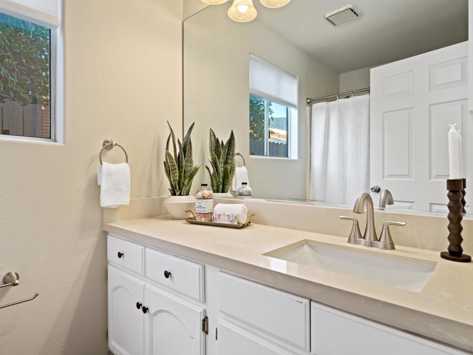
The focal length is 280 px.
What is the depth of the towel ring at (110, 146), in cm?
150.7
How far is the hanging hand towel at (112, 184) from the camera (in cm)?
150.2
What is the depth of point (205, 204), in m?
1.466
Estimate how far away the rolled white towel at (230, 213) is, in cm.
142.0
